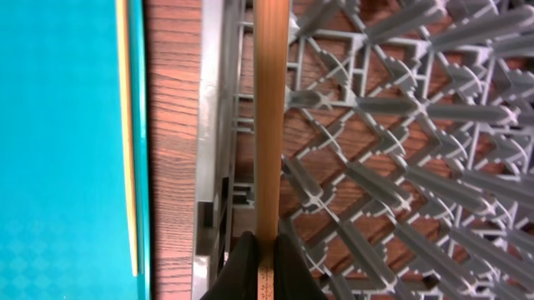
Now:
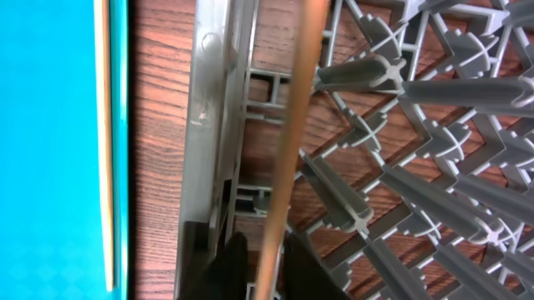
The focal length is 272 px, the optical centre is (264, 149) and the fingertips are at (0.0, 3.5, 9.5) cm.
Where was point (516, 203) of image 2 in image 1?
[444, 186]
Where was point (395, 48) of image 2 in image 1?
[344, 74]
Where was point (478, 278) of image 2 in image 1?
[427, 249]
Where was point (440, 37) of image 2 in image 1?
[382, 62]
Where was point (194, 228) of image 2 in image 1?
[204, 208]
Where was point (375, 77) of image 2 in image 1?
[314, 102]
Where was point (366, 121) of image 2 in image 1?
[328, 128]
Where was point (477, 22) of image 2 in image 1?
[410, 49]
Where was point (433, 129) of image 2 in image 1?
[382, 132]
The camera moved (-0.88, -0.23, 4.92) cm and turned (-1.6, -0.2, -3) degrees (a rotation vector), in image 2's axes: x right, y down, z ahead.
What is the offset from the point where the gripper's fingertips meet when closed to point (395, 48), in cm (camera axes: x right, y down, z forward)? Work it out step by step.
Match in image 1: (344, 74)
Lens distortion: small
Corrected for the turn = (344, 74) rotated by (1.6, 0.2, 3) degrees = (350, 70)
Parallax in x = 350 - 395 = -45 px
Pixels from centre = 350 - 264 = 86 px
Depth = (focal length * move right - pixels from centre * move ahead) / parallax = (272 * (-0.88) - 86 * 4.92) / (-45) = (-239.36 - 423.12) / (-45) = -662.48 / (-45) = 14.7 cm
Right of the camera = (x - centre x) * depth / focal length = (395 - 264) * 14.7 / 272 = 7.1 cm
Down from the camera = (y - centre y) * depth / focal length = (48 - 149) * 14.7 / 272 = -5.5 cm
From the fingertips = (right, down, depth) - fingertips = (7.1, -5.5, 14.7) - (0.0, 3.5, 9.5) = (7.1, -9.0, 5.2) cm
Would closing now pinch that exact spot? no
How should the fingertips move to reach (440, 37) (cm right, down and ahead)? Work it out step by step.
Match in image 1: (382, 62)
Lens distortion: small
Corrected for the turn = (382, 62) rotated by (1.6, 0.2, 3) degrees = (389, 60)
Parallax in x = 389 - 440 = -51 px
Pixels from centre = 389 - 264 = 125 px
Depth = (focal length * move right - pixels from centre * move ahead) / parallax = (272 * (-0.88) - 125 * 4.92) / (-51) = (-239.36 - 615) / (-51) = -854.36 / (-51) = 16.8 cm
Right of the camera ≈ 11.1 cm
Down from the camera ≈ -6.9 cm
From the fingertips = (right, down, depth) - fingertips = (11.1, -6.9, 16.8) - (0.0, 3.5, 9.5) = (11.1, -10.4, 7.3) cm
Would closing now pinch that exact spot? no
